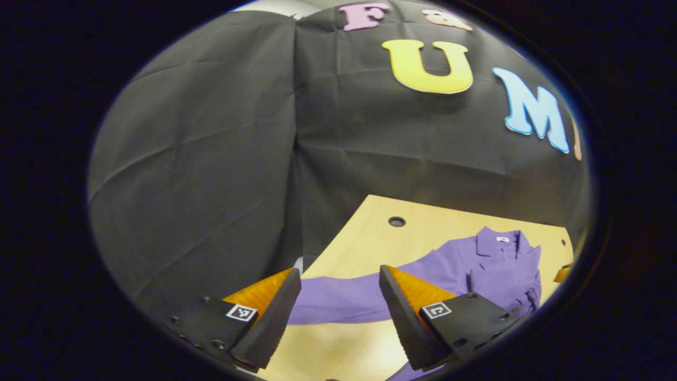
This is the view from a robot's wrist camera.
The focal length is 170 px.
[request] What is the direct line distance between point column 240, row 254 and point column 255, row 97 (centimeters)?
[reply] 80.8 cm
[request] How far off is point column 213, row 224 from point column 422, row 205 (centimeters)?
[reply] 81.1 cm
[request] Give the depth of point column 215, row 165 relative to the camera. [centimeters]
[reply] 51.5 cm
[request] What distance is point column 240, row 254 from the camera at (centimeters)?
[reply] 63.3 cm
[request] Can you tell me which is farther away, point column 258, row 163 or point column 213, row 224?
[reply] point column 258, row 163
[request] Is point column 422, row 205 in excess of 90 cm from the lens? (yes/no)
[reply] no
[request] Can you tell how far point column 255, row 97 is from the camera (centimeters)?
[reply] 57.5 cm
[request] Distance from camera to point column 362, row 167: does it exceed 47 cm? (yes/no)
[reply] yes
